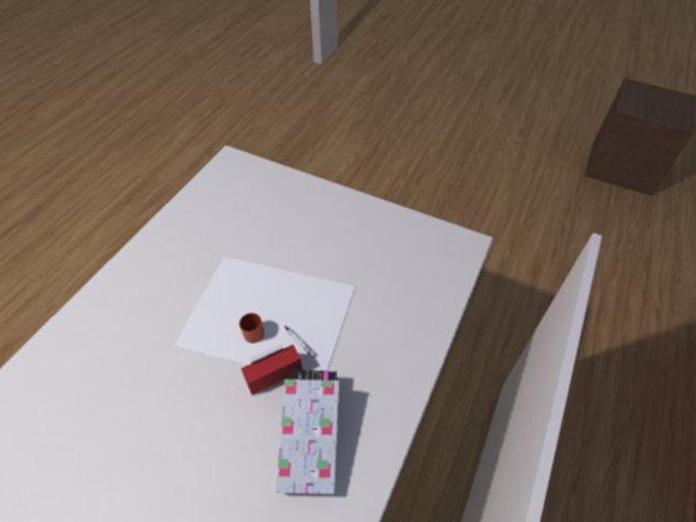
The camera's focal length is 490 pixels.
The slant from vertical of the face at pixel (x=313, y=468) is 73 deg.
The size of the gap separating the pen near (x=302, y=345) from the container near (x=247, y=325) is 4.2 centimetres.
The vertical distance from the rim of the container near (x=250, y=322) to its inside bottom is 4.7 centimetres.
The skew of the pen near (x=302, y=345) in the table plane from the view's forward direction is 43 deg.
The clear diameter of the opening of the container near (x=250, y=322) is 4.5 centimetres.
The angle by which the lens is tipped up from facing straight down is 38 deg.
